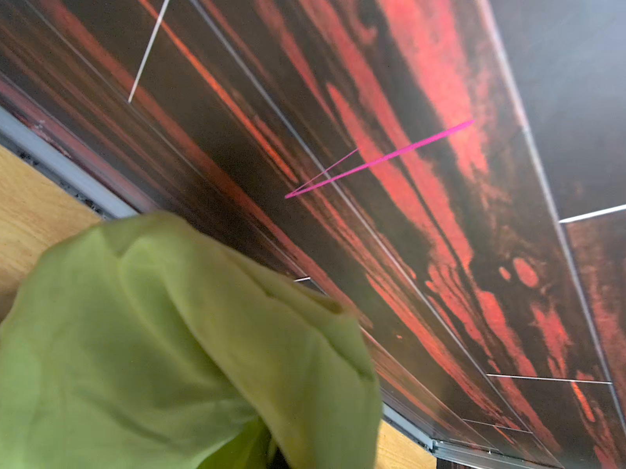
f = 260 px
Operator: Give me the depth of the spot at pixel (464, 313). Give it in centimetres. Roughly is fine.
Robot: around 26 centimetres
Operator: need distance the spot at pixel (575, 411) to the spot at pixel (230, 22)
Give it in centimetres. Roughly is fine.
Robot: around 52 centimetres
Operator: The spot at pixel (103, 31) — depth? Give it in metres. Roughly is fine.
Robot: around 0.18 metres
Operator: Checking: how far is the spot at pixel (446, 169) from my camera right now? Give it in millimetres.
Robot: around 163 millimetres
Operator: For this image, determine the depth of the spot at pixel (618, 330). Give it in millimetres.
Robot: around 206 millimetres
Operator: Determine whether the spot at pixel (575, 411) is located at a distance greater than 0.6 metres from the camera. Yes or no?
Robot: no
